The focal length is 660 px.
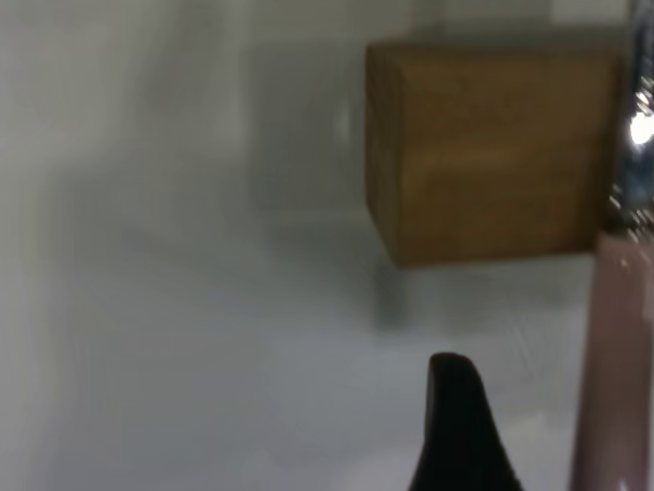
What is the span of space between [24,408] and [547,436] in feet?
0.417

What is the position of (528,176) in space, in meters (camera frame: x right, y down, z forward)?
(0.034, -0.012, 0.112)

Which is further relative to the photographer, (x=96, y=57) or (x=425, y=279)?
(x=425, y=279)

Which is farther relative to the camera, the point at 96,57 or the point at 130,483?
the point at 130,483

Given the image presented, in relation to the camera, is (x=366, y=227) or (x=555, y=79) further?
(x=366, y=227)

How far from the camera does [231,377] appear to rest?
155mm

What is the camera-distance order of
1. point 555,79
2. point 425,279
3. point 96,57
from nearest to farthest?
point 555,79
point 96,57
point 425,279

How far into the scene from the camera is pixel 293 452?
6.46 inches

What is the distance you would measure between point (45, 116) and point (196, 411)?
0.241ft

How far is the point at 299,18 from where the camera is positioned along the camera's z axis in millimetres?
130

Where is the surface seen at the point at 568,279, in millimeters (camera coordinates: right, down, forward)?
(57, 8, 156)

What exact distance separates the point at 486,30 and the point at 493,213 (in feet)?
0.144

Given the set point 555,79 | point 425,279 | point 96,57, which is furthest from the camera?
point 425,279

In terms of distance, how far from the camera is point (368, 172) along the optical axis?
0.138 metres

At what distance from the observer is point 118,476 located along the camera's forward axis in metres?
0.161

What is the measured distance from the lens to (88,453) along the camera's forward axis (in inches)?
6.21

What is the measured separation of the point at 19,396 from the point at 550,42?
138 millimetres

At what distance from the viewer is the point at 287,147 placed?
138 millimetres

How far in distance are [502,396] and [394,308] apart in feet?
0.125

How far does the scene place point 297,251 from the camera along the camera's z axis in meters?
0.146

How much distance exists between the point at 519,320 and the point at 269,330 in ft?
0.195

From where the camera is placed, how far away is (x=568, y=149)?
0.364ft

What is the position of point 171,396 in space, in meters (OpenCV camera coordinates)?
(-0.036, 0.035, 0.155)
